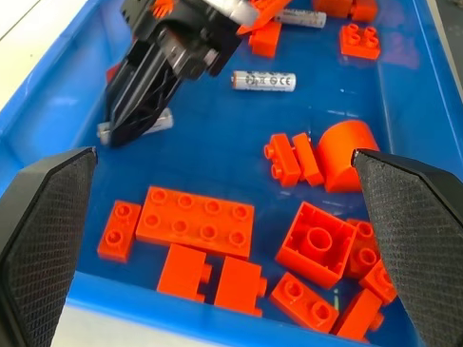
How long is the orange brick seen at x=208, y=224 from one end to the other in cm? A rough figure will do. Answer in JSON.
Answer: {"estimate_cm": 6}
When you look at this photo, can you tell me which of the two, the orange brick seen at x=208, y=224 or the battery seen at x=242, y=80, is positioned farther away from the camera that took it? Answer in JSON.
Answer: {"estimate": "battery"}
